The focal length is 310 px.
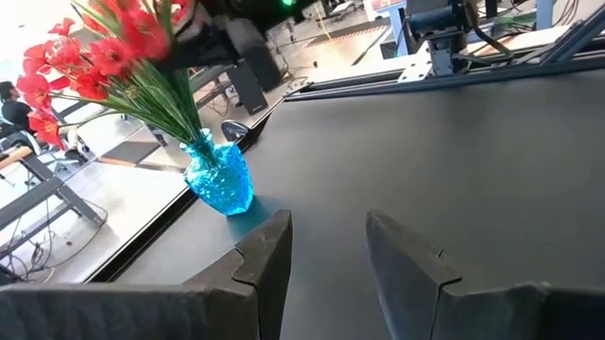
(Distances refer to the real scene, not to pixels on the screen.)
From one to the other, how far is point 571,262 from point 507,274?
0.046m

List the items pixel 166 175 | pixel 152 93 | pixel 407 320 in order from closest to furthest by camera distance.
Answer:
pixel 407 320 → pixel 152 93 → pixel 166 175

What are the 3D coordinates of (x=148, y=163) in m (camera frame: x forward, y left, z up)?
(3.639, 1.857, 0.105)

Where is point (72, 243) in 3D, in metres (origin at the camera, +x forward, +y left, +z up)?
(2.712, 2.078, -0.632)

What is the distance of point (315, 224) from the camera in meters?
0.381

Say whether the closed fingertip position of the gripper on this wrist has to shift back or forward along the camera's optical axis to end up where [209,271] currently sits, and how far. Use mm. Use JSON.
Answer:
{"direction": "back", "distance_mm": 46}

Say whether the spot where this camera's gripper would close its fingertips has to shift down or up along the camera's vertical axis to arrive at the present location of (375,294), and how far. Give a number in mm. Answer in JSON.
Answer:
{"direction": "down", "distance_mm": 91}

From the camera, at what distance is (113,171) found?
3.879 m

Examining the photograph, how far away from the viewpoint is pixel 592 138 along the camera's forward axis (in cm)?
31.9

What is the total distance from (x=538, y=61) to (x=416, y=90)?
17.6 centimetres

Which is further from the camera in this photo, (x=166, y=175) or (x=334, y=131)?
(x=166, y=175)

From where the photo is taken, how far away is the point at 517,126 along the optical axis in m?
0.377

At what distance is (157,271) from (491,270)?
1.341 feet

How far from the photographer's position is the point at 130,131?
4.808 metres

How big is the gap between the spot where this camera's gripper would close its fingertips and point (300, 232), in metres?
0.275

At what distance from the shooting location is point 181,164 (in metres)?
3.210

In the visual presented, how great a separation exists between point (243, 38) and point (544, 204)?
11.96 inches

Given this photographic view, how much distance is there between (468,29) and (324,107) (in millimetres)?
289

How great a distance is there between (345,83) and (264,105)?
3.085 meters

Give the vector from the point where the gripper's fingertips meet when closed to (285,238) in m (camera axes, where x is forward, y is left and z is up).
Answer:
(-0.025, 0.015, 0.001)

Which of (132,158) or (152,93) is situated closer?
(152,93)

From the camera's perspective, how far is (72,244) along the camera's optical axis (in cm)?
269.5

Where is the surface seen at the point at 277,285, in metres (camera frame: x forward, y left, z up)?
(0.077, 0.007, -0.029)

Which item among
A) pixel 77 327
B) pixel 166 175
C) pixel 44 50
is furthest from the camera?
pixel 166 175

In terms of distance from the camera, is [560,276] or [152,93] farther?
[152,93]

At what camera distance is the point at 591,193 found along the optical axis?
27.2 cm

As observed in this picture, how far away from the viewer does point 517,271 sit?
243mm
